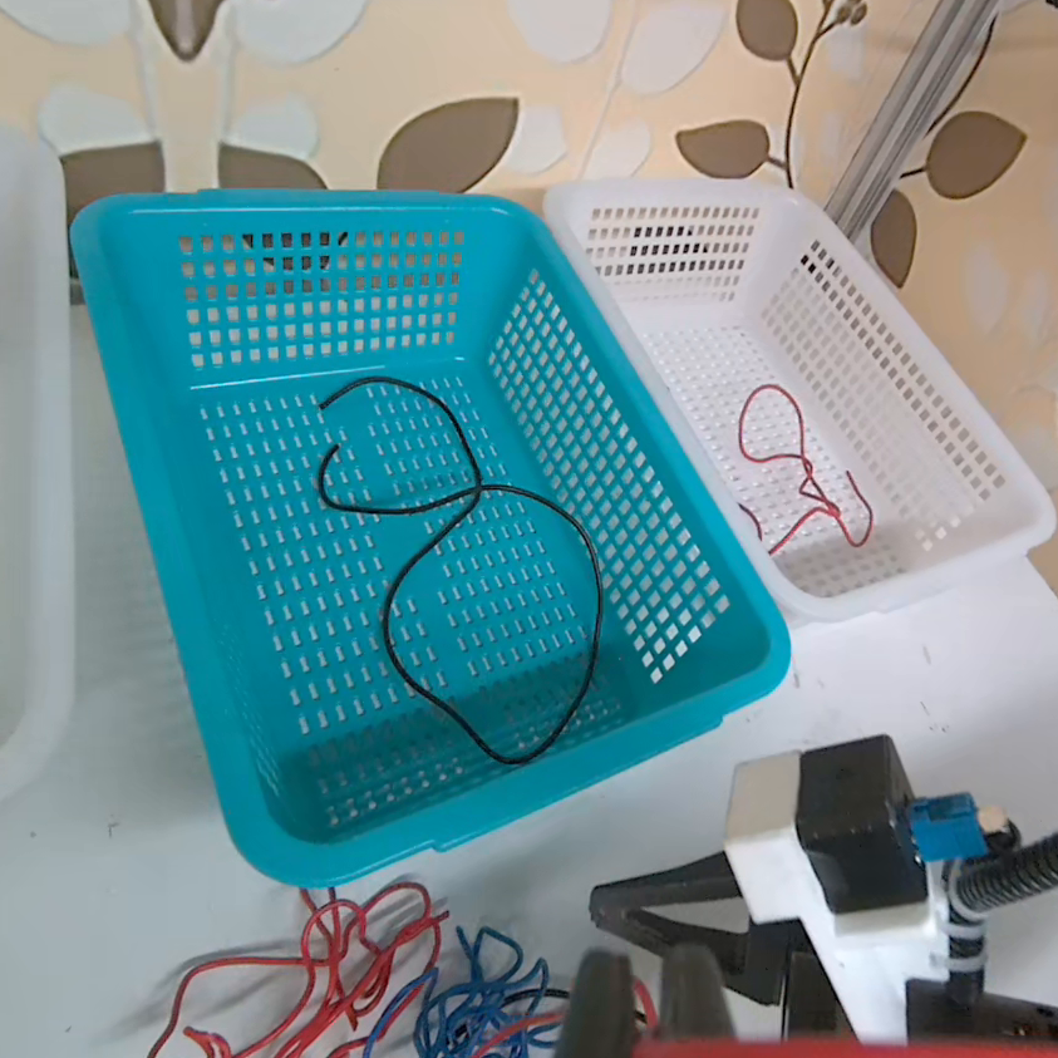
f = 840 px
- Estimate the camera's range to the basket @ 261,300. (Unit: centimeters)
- Approximately 49.3 centimeters
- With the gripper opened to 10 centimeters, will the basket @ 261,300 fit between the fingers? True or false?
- False
